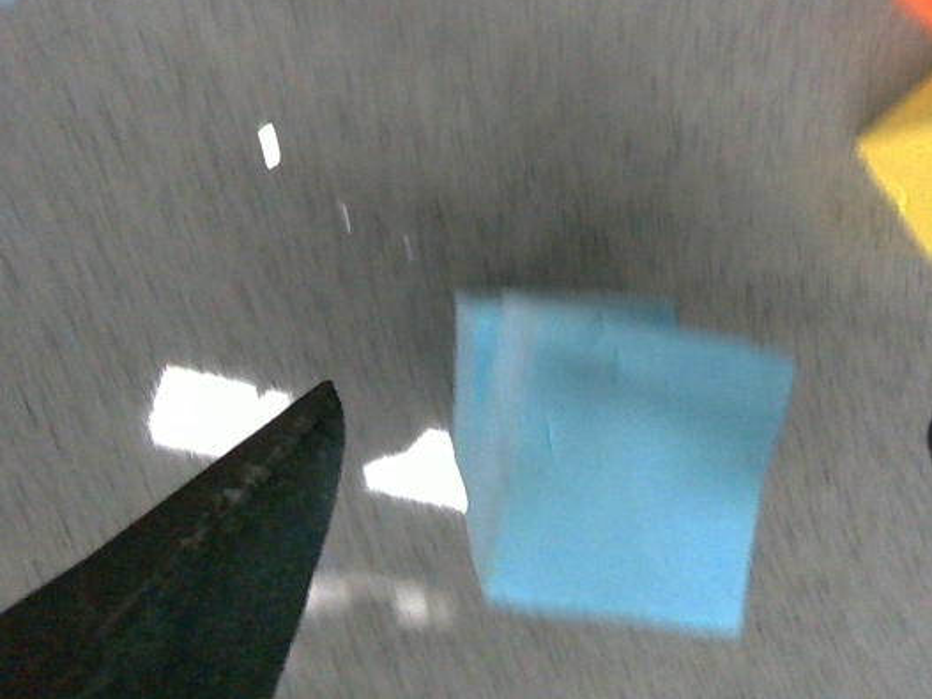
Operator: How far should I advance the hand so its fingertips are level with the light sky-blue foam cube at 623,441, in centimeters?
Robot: 2.3
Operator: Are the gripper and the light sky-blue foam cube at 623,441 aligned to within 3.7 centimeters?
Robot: yes
